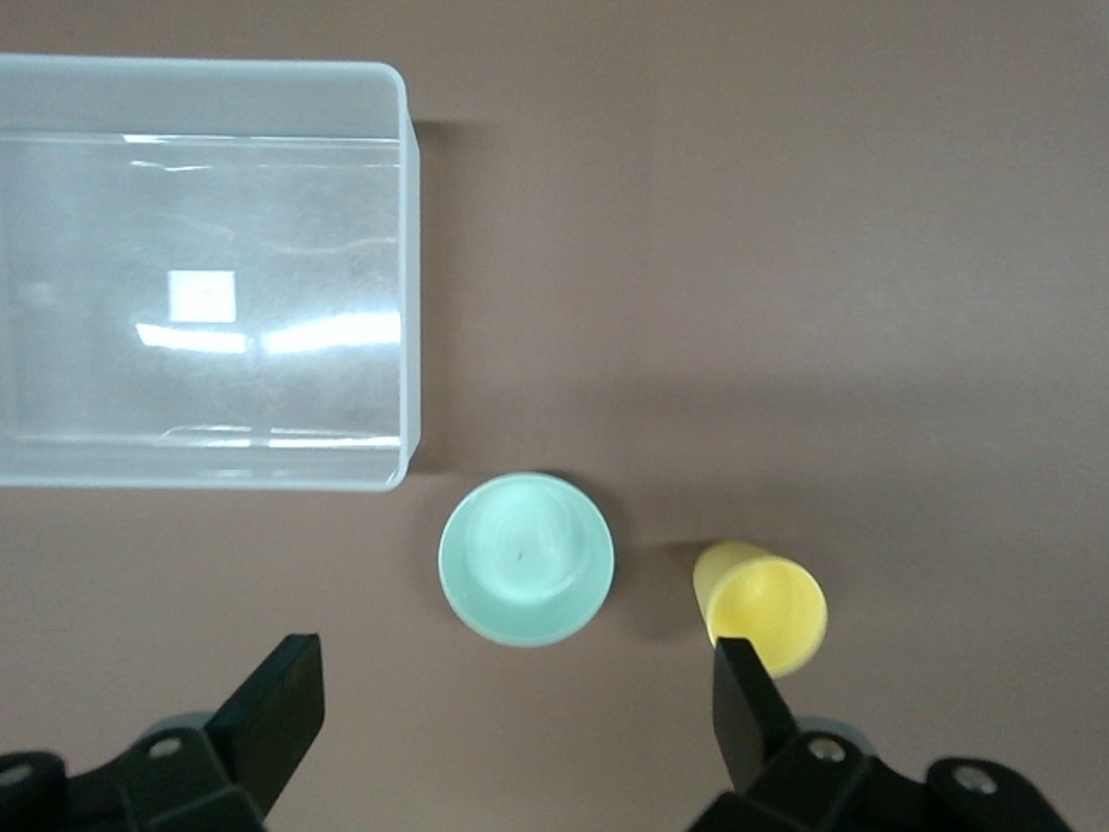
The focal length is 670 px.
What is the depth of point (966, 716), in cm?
52.4
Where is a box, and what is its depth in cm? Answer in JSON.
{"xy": [210, 217], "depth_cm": 46.9}
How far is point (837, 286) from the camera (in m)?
0.486
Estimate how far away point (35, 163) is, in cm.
46.2
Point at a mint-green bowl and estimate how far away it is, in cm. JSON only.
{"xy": [525, 546], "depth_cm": 49.9}
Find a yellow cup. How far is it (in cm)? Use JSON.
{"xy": [756, 597], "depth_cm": 49.3}
